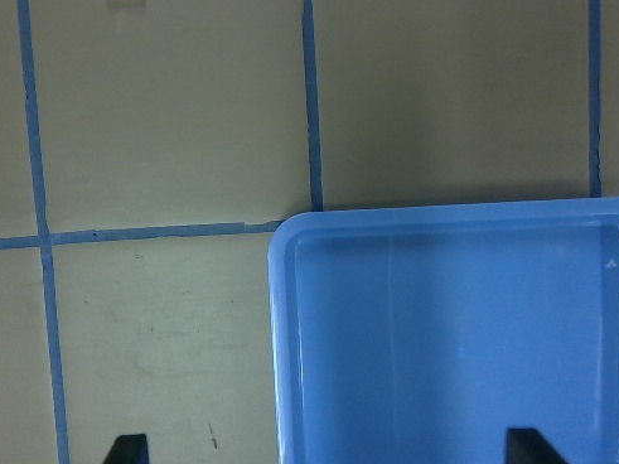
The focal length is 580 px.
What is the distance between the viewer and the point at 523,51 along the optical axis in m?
0.51

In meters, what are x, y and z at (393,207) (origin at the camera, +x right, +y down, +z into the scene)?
(0.073, -0.021, 0.515)

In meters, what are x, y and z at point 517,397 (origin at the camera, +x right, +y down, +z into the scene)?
(0.185, 0.148, 0.531)

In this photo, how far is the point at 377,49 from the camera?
1.652 feet

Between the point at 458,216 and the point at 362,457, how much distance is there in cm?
23.3

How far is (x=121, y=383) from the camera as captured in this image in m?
0.52

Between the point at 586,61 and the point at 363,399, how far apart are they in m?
0.35

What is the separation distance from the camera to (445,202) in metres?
0.52

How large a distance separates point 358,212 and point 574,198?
19.3 centimetres

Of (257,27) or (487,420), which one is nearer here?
(257,27)

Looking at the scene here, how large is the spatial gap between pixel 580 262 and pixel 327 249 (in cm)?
22.1

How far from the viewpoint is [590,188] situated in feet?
1.71

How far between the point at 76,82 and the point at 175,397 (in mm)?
292

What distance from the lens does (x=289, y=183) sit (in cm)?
51.0

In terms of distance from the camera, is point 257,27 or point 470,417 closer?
point 257,27

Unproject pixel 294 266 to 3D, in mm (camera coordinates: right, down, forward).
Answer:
(-13, 30, 512)

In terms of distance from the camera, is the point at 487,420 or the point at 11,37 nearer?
the point at 11,37

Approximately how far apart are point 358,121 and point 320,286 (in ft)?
0.48

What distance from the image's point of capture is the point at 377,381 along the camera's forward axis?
0.53 meters

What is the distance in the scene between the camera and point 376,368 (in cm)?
52.5

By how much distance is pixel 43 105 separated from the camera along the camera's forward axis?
1.625ft
